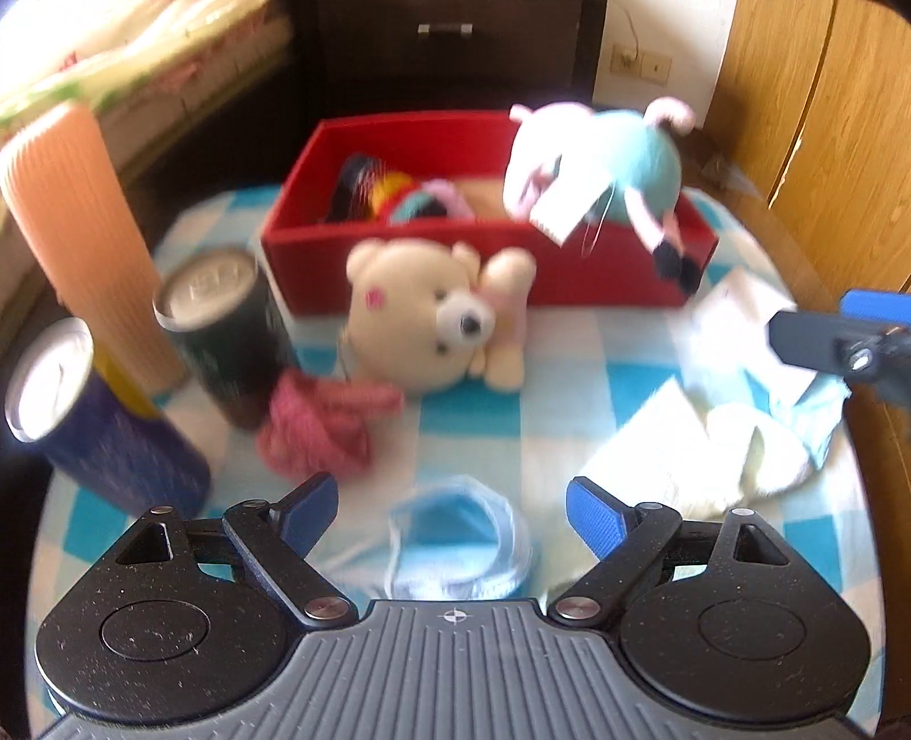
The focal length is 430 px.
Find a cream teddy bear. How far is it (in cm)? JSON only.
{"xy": [431, 319], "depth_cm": 20.3}
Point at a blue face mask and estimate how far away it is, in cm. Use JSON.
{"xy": [456, 543], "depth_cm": 19.2}
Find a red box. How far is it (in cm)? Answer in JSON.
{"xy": [454, 142], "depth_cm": 33.7}
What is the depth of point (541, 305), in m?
0.273
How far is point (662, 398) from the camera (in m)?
0.220
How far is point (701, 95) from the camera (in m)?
0.839
